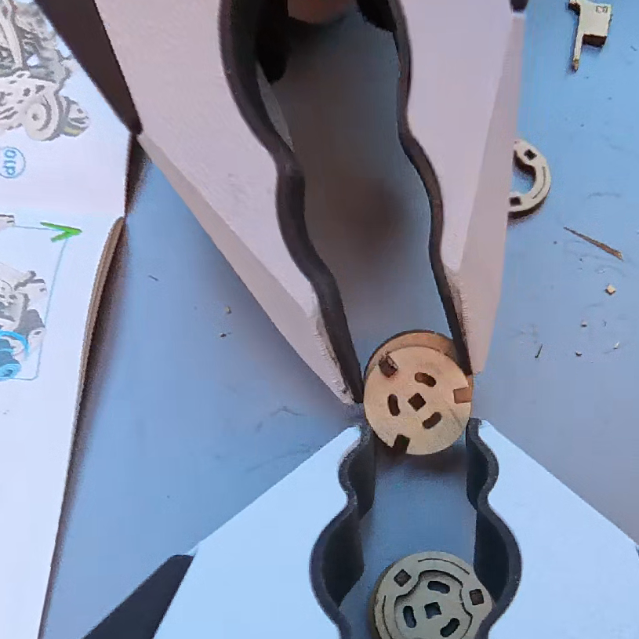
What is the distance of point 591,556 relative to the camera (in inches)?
3.24

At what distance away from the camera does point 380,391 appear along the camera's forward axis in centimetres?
14.4

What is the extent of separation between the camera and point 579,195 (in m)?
0.186

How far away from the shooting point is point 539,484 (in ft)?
0.332

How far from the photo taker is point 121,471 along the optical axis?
0.508ft
